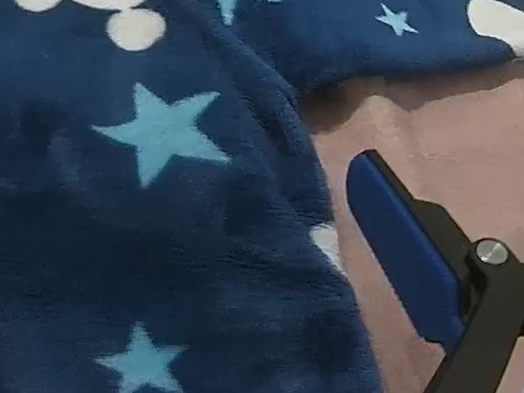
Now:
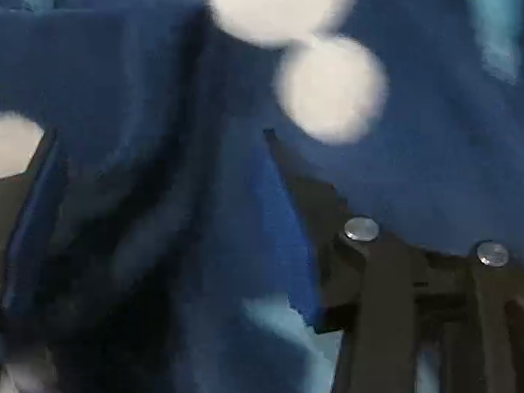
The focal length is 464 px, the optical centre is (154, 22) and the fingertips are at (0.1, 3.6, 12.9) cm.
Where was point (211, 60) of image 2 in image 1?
[65, 12]
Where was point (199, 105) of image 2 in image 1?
[56, 31]
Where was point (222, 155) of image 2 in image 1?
[68, 51]
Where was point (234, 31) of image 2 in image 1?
[81, 1]
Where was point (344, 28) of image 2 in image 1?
[147, 5]
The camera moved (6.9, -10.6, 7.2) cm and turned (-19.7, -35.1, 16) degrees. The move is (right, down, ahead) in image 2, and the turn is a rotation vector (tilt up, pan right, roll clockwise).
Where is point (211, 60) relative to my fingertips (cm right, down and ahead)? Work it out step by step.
In image 1: (65, 12)
Lens distortion: small
With the camera's turn undone = (65, 12) rotated by (19.7, 35.1, -16) degrees = (341, -181)
Shift in y = -181 - 60 = -241 px
Pixels from centre = -181 - 22 = -203 px
Depth = (focal length · move down - pixels from centre · move ahead) / shift = (464 · (-10.6) - (-203) · 7.2) / (-241) = (-4918.4 - (-1461.6)) / (-241) = -3456.8 / (-241) = 14.3 cm
Right of the camera = (x - centre x) · depth / focal length = (211 - 154) · 14.3 / 464 = 1.8 cm
Down from the camera = (y - centre y) · depth / focal length = (60 - 22) · 14.3 / 464 = 1.2 cm
From the fingertips = (right, down, depth) - fingertips = (1.8, 1.2, 14.3) - (0.1, 3.6, 12.9) = (1.7, -2.4, 1.4) cm
Between the fingers? no
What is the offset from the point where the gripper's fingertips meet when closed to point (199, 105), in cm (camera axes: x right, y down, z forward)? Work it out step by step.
In image 1: (56, 31)
Lens distortion: small
With the camera's turn undone = (56, 31) rotated by (19.7, 35.1, -16) degrees = (336, -156)
Shift in y = -156 - 105 = -261 px
Pixels from centre = -156 - 22 = -178 px
Depth = (focal length · move down - pixels from centre · move ahead) / shift = (464 · (-10.6) - (-178) · 7.2) / (-261) = (-4918.4 - (-1281.6)) / (-261) = -3636.8 / (-261) = 13.9 cm
Right of the camera = (x - centre x) · depth / focal length = (199 - 154) · 13.9 / 464 = 1.3 cm
Down from the camera = (y - centre y) · depth / focal length = (105 - 22) · 13.9 / 464 = 2.5 cm
From the fingertips = (right, down, depth) - fingertips = (1.3, 2.5, 13.9) - (0.1, 3.6, 12.9) = (1.2, -1.1, 1.0) cm
Between the fingers? maybe
